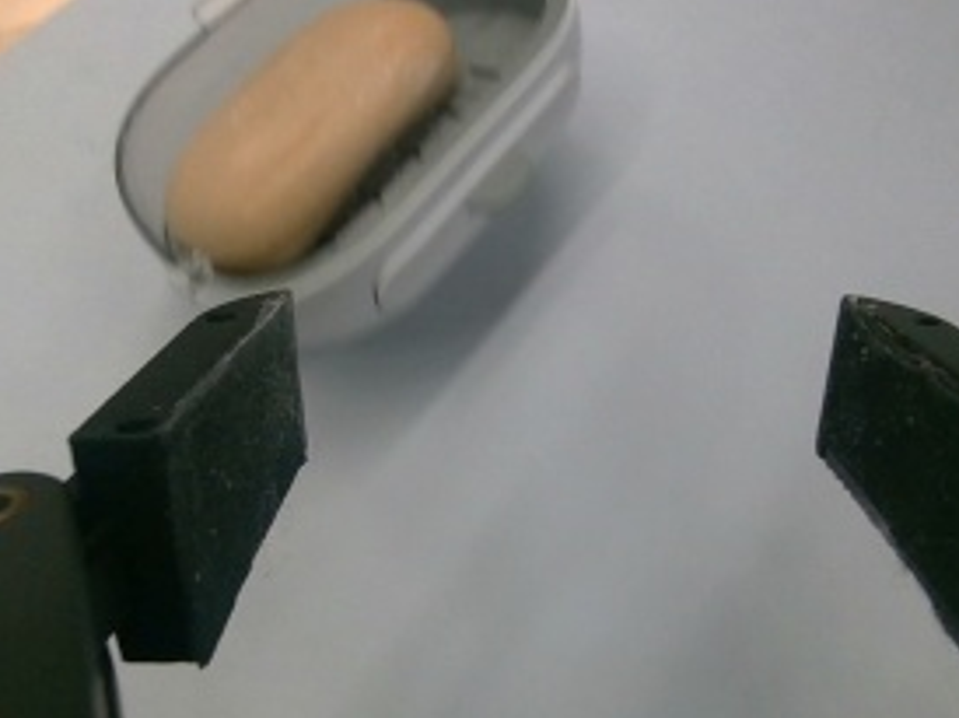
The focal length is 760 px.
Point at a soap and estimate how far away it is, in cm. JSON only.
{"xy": [309, 131], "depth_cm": 18.1}
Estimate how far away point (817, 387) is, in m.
0.23
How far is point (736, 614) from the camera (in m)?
0.20
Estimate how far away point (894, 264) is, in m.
0.24
